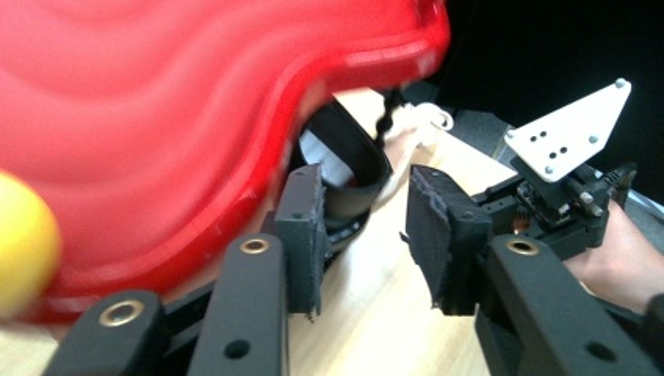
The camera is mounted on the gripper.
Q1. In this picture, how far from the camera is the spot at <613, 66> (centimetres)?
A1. It's about 110.2 centimetres away.

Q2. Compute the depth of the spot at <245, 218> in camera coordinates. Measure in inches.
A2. Close to 4.6 inches.

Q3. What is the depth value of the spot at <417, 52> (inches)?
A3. About 6.6 inches.

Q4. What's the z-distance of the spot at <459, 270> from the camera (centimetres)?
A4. That's 8.1 centimetres.

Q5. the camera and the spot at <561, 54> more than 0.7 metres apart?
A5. Yes.

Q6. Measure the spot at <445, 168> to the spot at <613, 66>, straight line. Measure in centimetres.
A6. 97.1 centimetres

